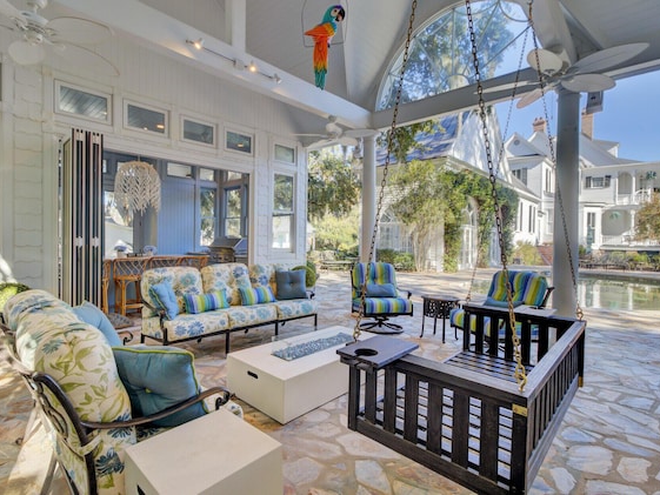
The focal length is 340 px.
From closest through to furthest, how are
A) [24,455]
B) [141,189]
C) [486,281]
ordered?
[24,455] < [141,189] < [486,281]

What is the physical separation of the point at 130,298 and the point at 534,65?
6.93 meters

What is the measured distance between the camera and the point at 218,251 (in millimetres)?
7915

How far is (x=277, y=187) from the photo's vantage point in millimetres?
7321

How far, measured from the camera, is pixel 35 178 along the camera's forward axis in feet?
13.8

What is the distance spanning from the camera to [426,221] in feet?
38.6

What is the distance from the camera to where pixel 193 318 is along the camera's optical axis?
3.60m

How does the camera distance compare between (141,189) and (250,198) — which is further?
(250,198)

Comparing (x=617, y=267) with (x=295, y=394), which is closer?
(x=295, y=394)

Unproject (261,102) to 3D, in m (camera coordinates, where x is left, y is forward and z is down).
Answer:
(1.39, 6.89, -2.92)

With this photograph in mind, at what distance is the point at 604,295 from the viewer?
860 cm

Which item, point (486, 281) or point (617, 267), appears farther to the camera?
point (617, 267)

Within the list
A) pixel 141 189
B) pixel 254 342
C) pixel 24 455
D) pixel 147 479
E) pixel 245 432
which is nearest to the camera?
pixel 147 479

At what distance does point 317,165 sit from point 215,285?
9.22m

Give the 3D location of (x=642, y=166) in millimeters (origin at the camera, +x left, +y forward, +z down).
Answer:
(-12796, 14609, -3330)

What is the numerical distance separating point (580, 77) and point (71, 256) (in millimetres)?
5972

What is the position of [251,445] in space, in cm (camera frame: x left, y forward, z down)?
(33, 142, 82)

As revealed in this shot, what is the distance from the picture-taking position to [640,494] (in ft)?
6.23

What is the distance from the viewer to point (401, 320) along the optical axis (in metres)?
5.86

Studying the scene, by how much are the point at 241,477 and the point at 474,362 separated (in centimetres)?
199

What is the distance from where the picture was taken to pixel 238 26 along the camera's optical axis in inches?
167

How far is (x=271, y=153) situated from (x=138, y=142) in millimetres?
2597

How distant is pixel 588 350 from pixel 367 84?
5316 millimetres
